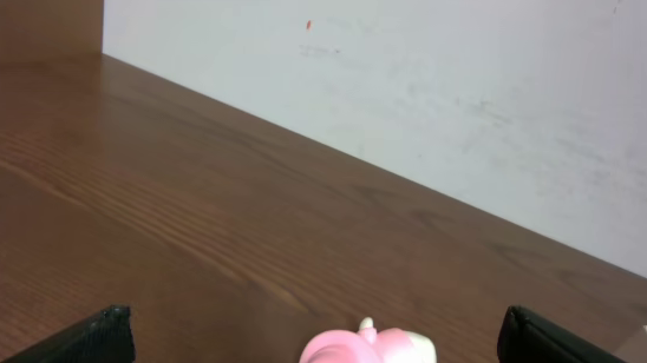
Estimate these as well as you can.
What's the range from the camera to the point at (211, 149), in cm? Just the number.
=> 51.8
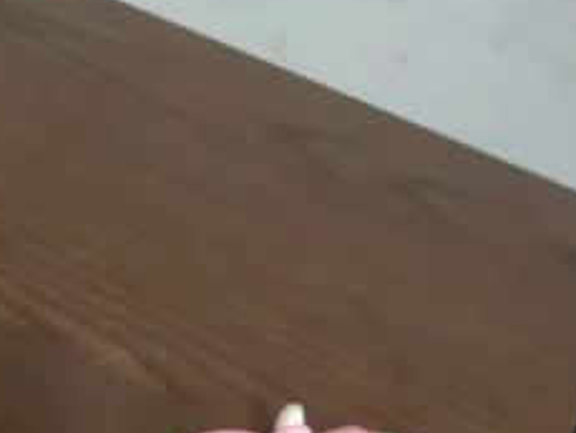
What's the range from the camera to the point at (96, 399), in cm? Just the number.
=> 32.0
